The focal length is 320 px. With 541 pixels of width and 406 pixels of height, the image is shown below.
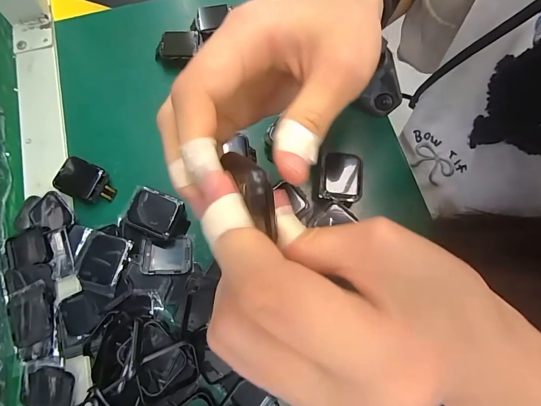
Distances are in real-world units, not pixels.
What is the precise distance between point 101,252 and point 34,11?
26.6cm

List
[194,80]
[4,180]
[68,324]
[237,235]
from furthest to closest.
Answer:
[4,180]
[68,324]
[194,80]
[237,235]

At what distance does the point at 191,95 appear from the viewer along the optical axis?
0.116m

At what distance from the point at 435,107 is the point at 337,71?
0.590ft

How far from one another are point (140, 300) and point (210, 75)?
0.186m

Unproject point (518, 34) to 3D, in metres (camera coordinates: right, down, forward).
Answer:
(0.158, -0.108, 0.218)

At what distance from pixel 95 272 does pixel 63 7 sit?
292mm

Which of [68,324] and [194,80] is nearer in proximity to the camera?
[194,80]

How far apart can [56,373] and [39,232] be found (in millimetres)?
110

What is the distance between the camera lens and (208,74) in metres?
0.116

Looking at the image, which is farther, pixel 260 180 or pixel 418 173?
pixel 418 173

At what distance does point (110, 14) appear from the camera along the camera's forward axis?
329mm

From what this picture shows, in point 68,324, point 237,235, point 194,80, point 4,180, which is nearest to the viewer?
point 237,235

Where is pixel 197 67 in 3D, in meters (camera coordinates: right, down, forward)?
(-0.028, -0.051, 0.117)

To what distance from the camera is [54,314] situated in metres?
0.231

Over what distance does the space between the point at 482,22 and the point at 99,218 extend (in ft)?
1.034

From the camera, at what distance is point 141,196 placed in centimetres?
25.2

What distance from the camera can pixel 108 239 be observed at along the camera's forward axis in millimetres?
243

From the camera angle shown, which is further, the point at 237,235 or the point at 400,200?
the point at 400,200

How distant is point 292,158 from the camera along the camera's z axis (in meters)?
0.125

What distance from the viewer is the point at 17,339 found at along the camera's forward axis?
0.224 meters

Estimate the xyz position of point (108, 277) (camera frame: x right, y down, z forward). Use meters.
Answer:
(-0.125, 0.057, 0.232)

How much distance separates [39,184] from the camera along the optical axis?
264mm
